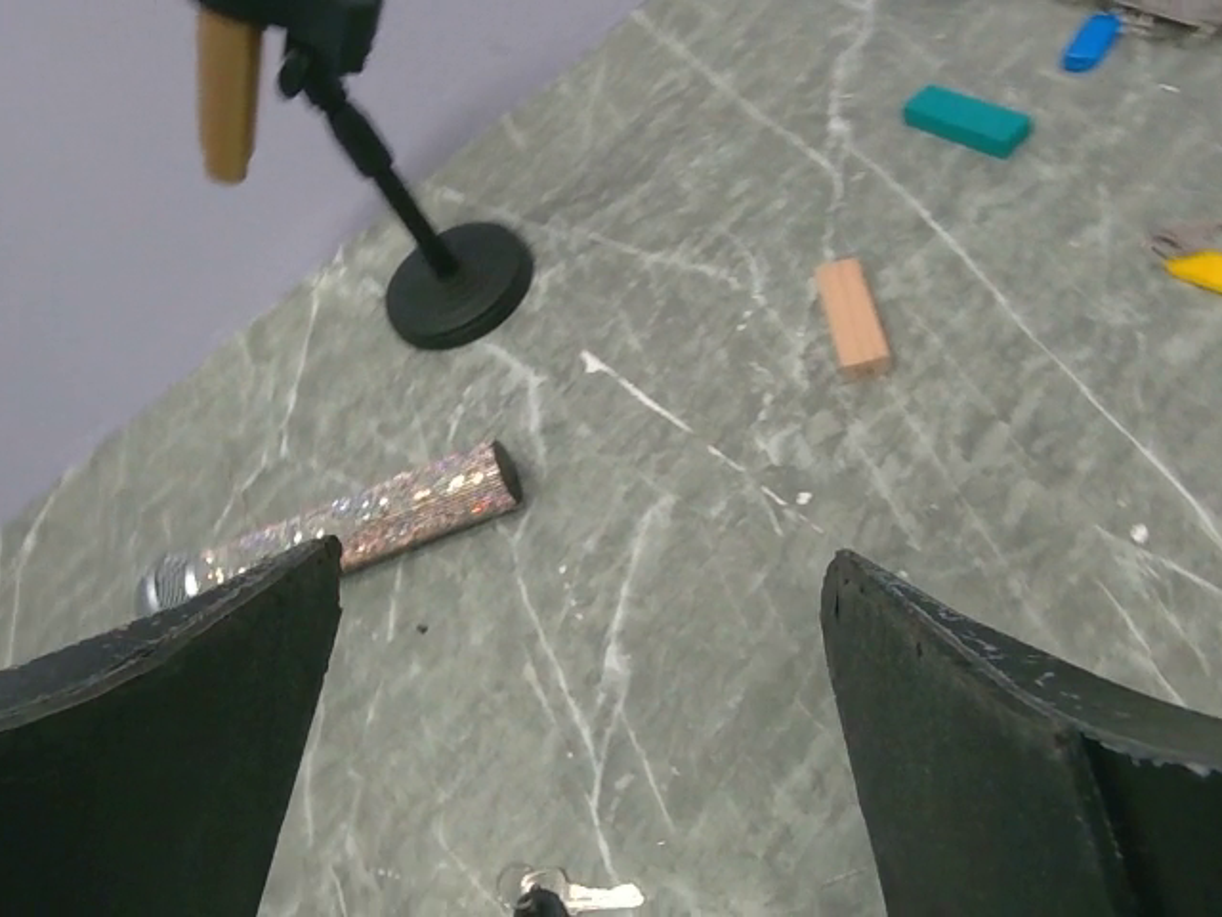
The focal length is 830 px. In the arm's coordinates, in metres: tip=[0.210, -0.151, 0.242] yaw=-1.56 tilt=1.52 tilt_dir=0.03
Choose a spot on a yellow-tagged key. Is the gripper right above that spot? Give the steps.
Yellow-tagged key: at (1219, 272)
Where the gripper would land: (785, 835)
Gap right in the image: about 0.238 m
Gap up in the image: about 0.235 m
Image right, in the arm's axes = (cos(yaw), sin(yaw)) = (cos(-1.56), sin(-1.56)) = (0.011, -1.000)
Image up, in the arm's axes = (-sin(yaw), cos(yaw)) = (1.000, 0.011)
Move = gap right * image right + gap up * image up = 0.238 * (0.011, -1.000) + 0.235 * (1.000, 0.011) = (0.238, -0.235) m
New position = tip + move = (0.210, -0.151) + (0.238, -0.235) = (0.448, -0.386) m
Distance to move = sqrt(0.238^2 + (-0.235)^2) = 0.334 m
Lined up (within 0.02 m)? 0.334 >= 0.02, so no
